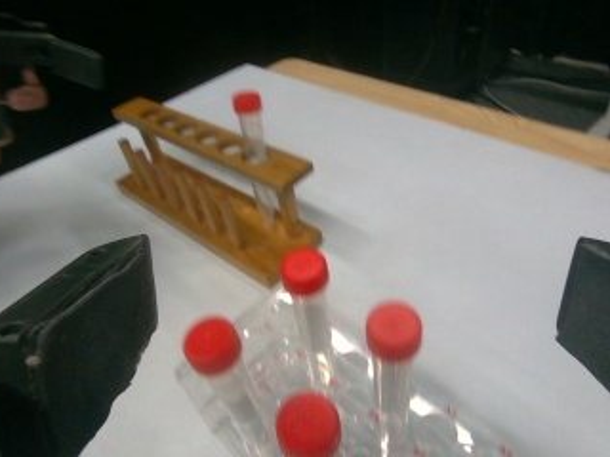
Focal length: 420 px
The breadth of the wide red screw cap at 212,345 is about 2.0 centimetres.
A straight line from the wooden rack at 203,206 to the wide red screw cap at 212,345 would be 21.0 centimetres long.
